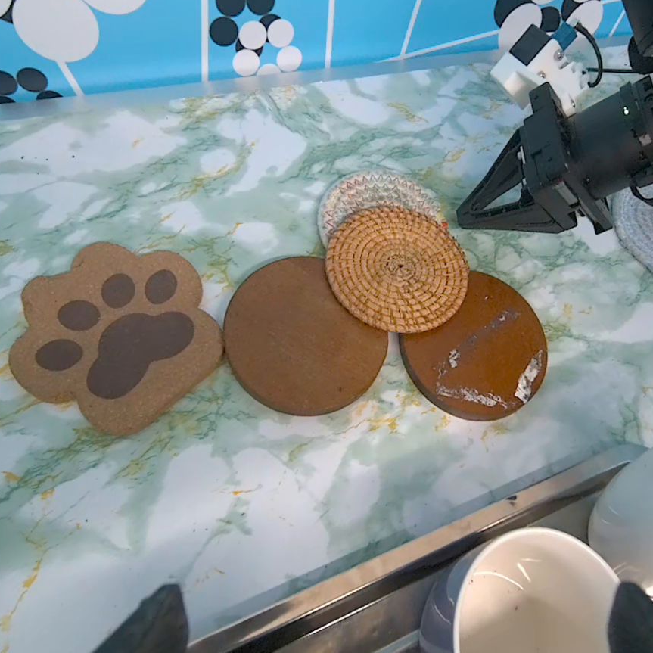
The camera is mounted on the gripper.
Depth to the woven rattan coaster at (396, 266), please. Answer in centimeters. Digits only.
37.8
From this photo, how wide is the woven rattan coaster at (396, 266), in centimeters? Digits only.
10.5
